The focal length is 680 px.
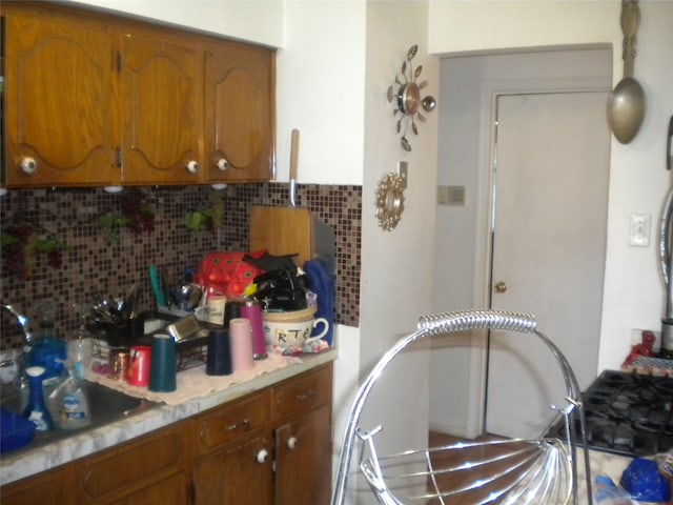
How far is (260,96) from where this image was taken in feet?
8.91

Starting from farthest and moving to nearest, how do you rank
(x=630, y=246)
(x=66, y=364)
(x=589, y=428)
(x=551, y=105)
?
(x=551, y=105)
(x=630, y=246)
(x=66, y=364)
(x=589, y=428)

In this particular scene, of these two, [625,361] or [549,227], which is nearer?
[625,361]

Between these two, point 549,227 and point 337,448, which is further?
point 549,227

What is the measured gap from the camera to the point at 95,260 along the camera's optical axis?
8.07 ft

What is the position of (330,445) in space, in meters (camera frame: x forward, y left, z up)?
(2.71, 0.02, -0.76)

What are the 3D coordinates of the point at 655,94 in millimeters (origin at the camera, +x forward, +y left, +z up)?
(2482, -1157, 574)

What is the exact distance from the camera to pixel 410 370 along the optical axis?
3.04m

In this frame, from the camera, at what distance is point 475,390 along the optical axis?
3.96 metres

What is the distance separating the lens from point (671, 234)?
2.45 metres

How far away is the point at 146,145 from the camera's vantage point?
2.27 meters

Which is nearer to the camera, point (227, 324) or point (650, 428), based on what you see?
point (650, 428)

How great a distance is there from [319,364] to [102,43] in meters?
1.34

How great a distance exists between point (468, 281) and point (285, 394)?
1.73 m

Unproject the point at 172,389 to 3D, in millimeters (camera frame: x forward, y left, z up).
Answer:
(2090, 499, -419)

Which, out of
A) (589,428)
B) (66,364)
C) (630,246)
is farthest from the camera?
(630,246)

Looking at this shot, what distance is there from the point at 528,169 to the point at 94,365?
2460mm

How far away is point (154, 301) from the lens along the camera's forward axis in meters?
2.71

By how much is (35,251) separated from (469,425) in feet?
8.76

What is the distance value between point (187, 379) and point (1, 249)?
0.70 m

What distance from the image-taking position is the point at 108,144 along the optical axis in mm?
2150

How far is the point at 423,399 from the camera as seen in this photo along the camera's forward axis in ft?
10.5

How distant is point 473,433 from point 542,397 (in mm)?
450
